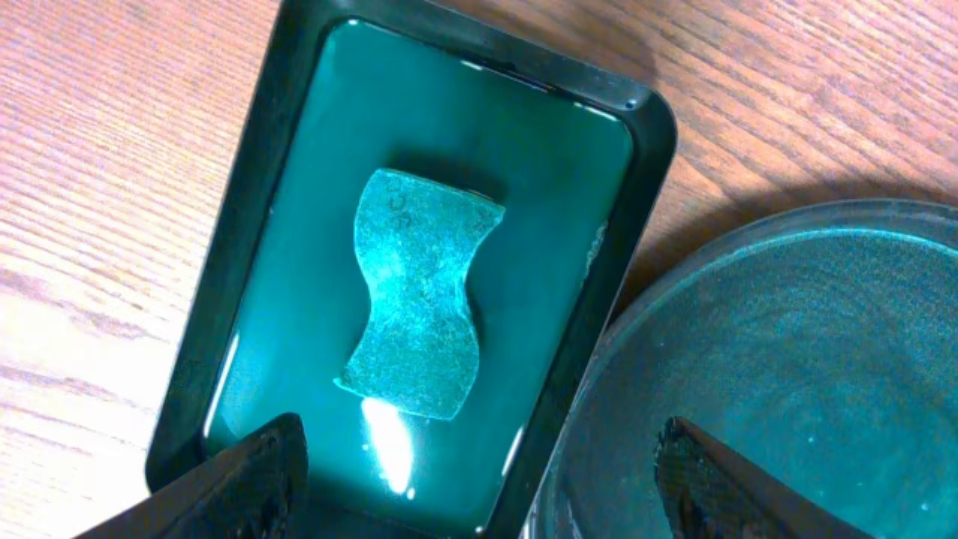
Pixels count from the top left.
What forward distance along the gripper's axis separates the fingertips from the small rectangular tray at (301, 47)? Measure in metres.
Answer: 0.191 metres
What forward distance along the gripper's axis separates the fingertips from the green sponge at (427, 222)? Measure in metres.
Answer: 0.147 metres
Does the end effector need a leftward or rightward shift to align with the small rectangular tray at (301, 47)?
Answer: left
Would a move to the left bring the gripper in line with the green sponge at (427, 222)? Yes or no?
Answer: yes
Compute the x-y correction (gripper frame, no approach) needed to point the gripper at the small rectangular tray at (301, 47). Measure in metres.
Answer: left: 0.089 metres, up: 0.066 metres
